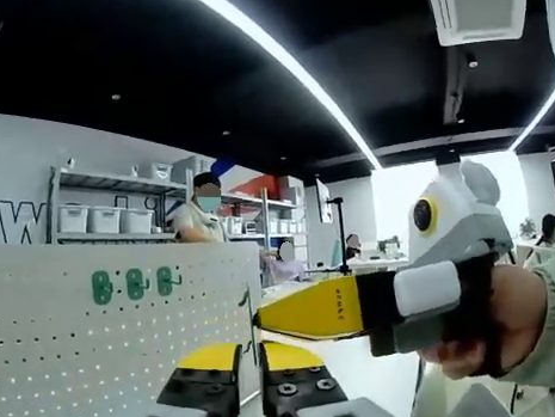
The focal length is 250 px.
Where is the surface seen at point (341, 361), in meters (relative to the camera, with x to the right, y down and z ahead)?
(0.202, 0.438, 0.626)

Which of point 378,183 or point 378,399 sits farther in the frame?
point 378,183

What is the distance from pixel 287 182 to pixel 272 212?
94.1 centimetres

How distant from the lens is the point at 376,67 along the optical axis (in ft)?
8.17

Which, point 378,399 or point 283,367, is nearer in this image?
point 283,367

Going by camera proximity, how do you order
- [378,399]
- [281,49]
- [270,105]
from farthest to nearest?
[270,105] > [281,49] > [378,399]

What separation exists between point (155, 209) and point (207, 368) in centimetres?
329.8

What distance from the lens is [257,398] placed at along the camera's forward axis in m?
0.46

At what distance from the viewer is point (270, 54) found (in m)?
1.81

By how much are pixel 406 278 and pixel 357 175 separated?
6266mm

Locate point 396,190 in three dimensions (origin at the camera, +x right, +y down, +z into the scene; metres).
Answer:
(2.769, -0.440, 5.388)

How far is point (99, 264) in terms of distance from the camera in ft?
0.84

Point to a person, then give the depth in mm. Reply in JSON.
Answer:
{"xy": [201, 209], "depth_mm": 1863}

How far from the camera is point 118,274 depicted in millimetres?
277

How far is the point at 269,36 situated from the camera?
158.1cm

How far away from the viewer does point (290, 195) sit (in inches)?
202.14

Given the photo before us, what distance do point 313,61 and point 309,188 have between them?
3834 mm

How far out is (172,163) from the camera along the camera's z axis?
10.703 ft

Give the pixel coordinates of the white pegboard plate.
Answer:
(39,374)
